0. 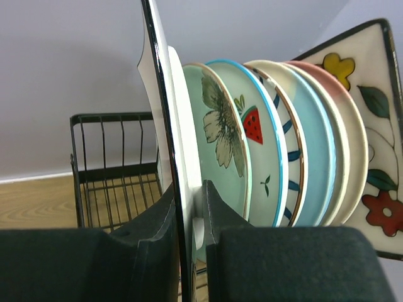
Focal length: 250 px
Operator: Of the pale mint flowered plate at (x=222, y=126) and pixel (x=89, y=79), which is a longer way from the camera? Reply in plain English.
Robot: Looking at the pale mint flowered plate at (x=222, y=126) and pixel (x=89, y=79), the one further back is pixel (x=89, y=79).
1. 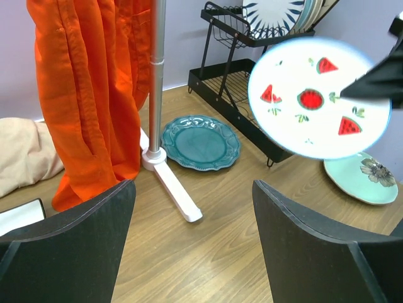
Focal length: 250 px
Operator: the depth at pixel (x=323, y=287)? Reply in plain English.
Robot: From the lens, pixel (x=323, y=287) is about 0.068 meters away.
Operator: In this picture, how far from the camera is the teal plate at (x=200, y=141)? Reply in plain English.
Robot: The teal plate at (x=200, y=141) has a depth from the camera of 0.649 meters.
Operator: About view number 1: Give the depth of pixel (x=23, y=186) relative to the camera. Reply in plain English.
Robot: Pixel (x=23, y=186) sits 0.482 meters from the camera.
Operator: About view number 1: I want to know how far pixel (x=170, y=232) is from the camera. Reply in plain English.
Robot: The camera is separated from pixel (x=170, y=232) by 0.474 meters.
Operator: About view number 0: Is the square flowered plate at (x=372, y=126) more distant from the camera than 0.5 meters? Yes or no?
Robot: No.
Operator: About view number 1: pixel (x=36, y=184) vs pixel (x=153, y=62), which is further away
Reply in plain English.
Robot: Looking at pixel (x=36, y=184) and pixel (x=153, y=62), the one further back is pixel (x=36, y=184).
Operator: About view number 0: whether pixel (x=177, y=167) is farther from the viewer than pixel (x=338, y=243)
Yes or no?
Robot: Yes.
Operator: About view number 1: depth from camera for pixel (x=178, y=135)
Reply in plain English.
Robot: Relative to the camera, pixel (x=178, y=135) sits at a depth of 0.648 meters.
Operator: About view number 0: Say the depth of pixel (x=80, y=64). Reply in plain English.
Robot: Pixel (x=80, y=64) appears at a camera distance of 0.286 meters.
